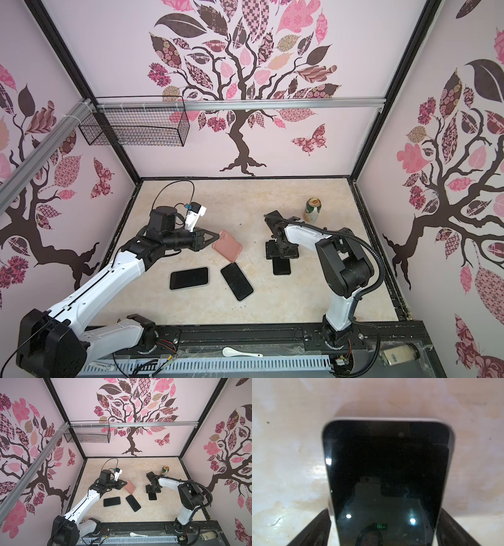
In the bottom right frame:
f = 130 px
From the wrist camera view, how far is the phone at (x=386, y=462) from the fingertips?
46 mm

